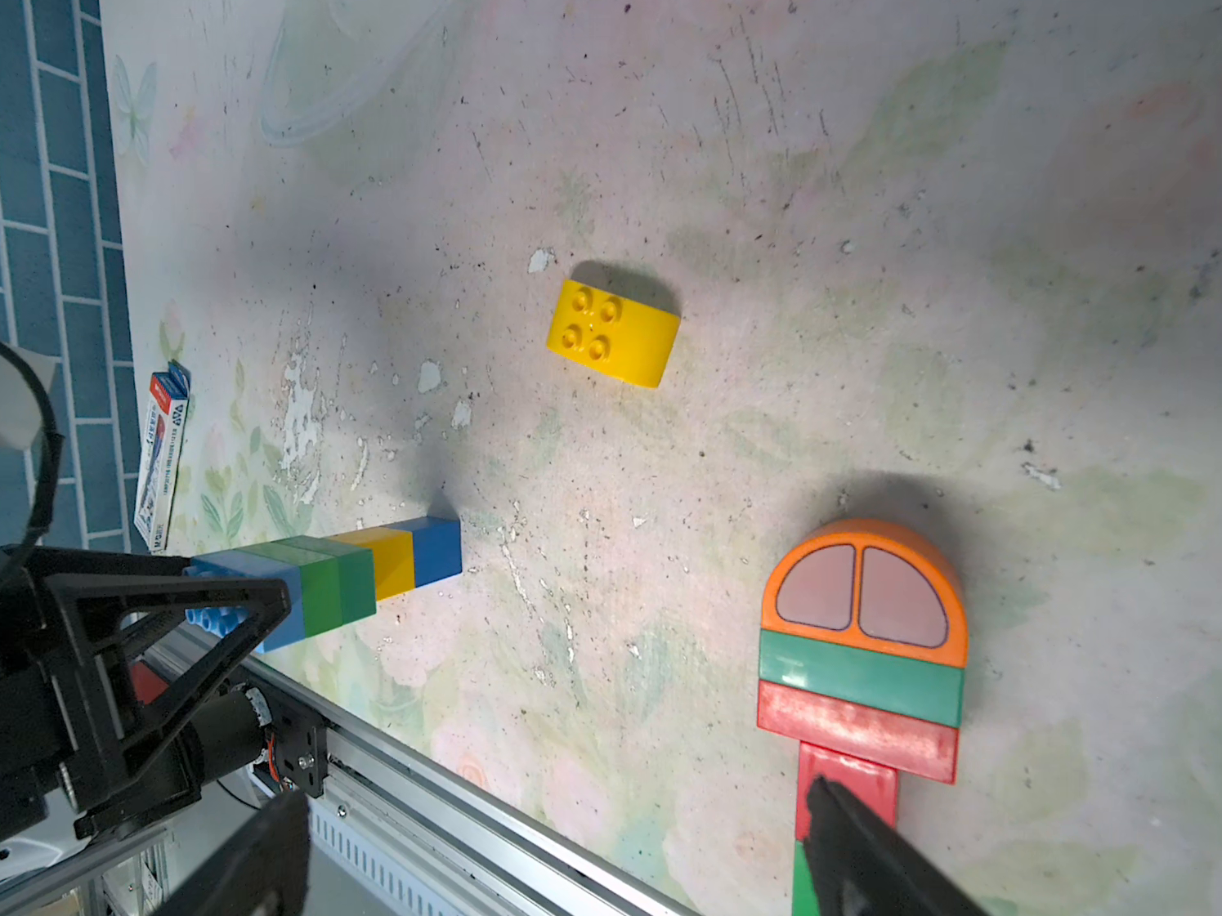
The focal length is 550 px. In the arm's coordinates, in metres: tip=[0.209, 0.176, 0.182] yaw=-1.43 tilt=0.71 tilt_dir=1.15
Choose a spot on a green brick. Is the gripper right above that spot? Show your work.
Green brick: pixel (910, 687)
Going straight down, the gripper lands at: (767, 607)
Offset right in the picture ≈ 0.045 m
Offset up in the picture ≈ -0.016 m
Picture right, in the arm's axes = (cos(yaw), sin(yaw)) = (cos(-1.43), sin(-1.43)) = (0.140, -0.990)
Picture up, in the arm's axes = (-sin(yaw), cos(yaw)) = (0.990, 0.140)
Move = offset right × picture right + offset up × picture up = 0.045 × (0.140, -0.990) + (-0.016) × (0.990, 0.140) = (-0.010, -0.047) m
Goal = tip + move = (0.209, 0.176) + (-0.010, -0.047) = (0.199, 0.129) m
Length of the move = √((-0.010)² + (-0.047)²) = 0.048 m
Lined up (within 0.02 m)? 0.048 ≥ 0.02, so no
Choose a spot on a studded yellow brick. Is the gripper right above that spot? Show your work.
Studded yellow brick: pixel (611, 332)
Going straight down, the gripper lands at: (767, 607)
Offset right in the picture ≈ -0.074 m
Offset up in the picture ≈ 0.100 m
Picture right, in the arm's axes = (cos(yaw), sin(yaw)) = (cos(-1.43), sin(-1.43)) = (0.140, -0.990)
Picture up, in the arm's axes = (-sin(yaw), cos(yaw)) = (0.990, 0.140)
Move = offset right × picture right + offset up × picture up = -0.074 × (0.140, -0.990) + 0.100 × (0.990, 0.140) = (0.089, 0.087) m
Goal = tip + move = (0.209, 0.176) + (0.089, 0.087) = (0.298, 0.263) m
Length of the move = √(0.089² + 0.087²) = 0.124 m
Lined up (within 0.02 m)? 0.124 ≥ 0.02, so no
